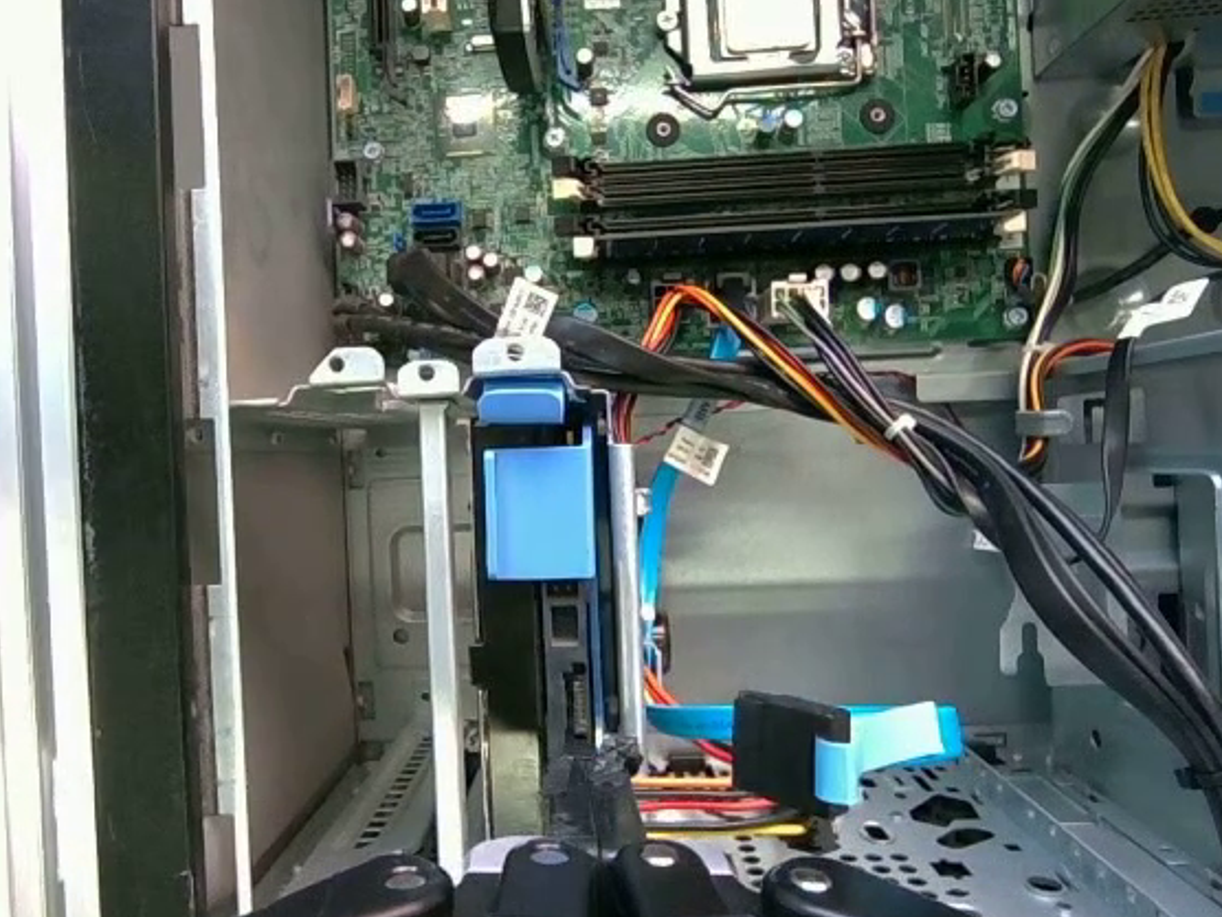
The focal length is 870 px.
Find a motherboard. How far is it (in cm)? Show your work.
Location: (594, 108)
Opposite edges: (332, 130), (1025, 130)
Apparent size = 1025 − 332 = 693 px
Actual size ≈ 24.5 cm
Distance from the camera = focal length × actual size ÷ apparent size = 870 × 24.5 ÷ 693 = 30.8 cm
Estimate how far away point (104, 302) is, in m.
0.16
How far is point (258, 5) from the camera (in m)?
0.25
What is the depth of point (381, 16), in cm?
30.5
